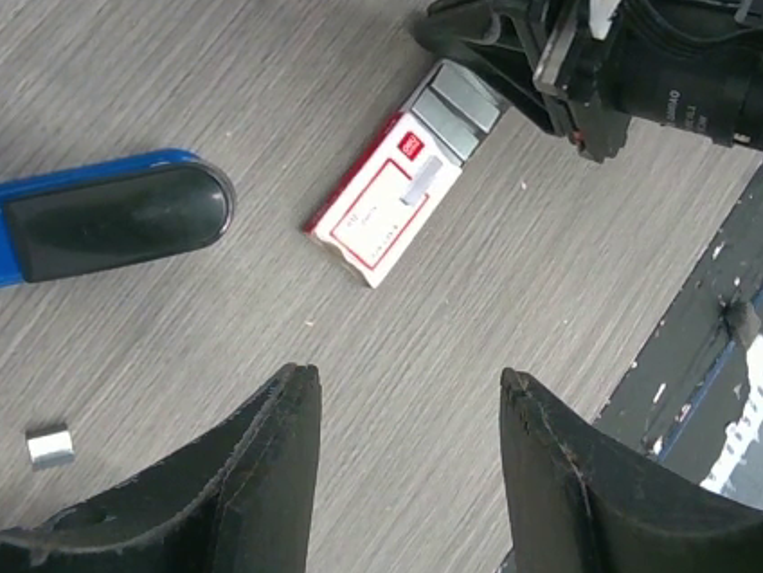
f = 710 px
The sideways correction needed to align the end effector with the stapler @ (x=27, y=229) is 4.3 inches left.
